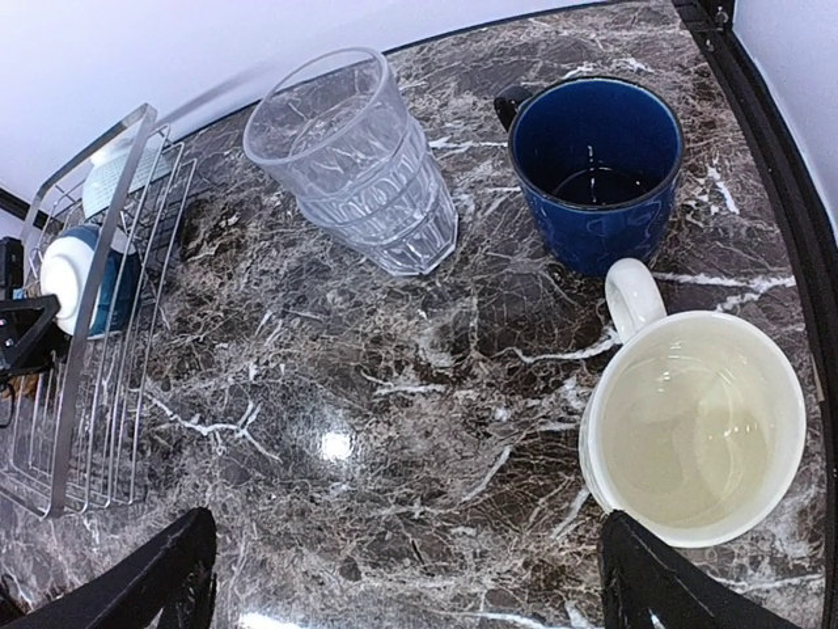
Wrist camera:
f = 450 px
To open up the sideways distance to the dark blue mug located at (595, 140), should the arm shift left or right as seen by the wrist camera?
Left.
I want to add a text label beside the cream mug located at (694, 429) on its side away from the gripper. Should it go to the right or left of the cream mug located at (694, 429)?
Right.
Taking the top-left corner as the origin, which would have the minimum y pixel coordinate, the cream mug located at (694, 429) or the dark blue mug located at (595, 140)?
The dark blue mug.
